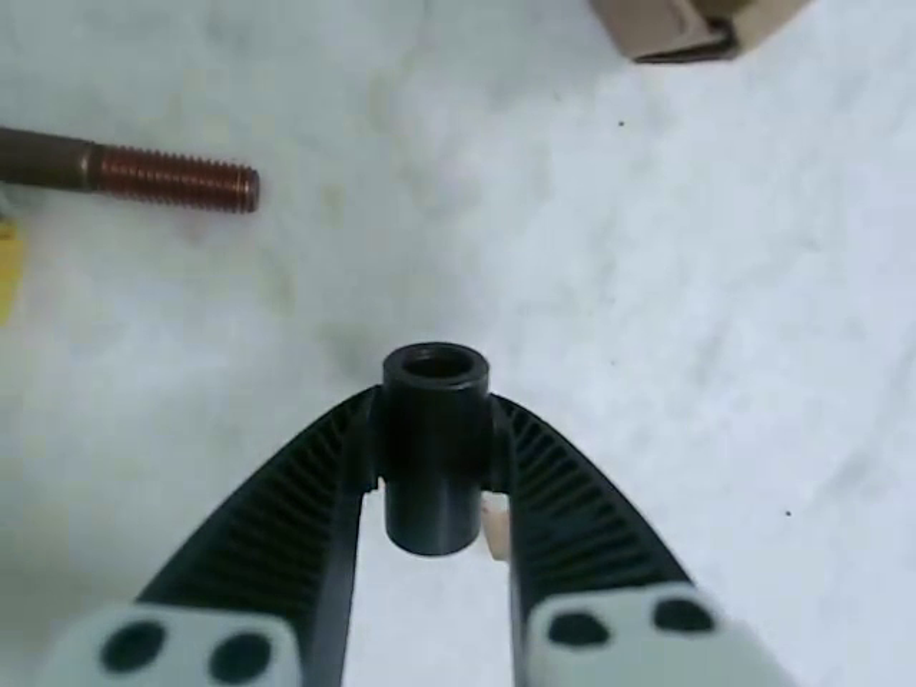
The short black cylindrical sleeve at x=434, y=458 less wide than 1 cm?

No

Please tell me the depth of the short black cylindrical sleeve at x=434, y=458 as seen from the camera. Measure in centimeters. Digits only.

12.1

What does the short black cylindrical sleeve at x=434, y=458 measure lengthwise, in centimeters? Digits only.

4.2

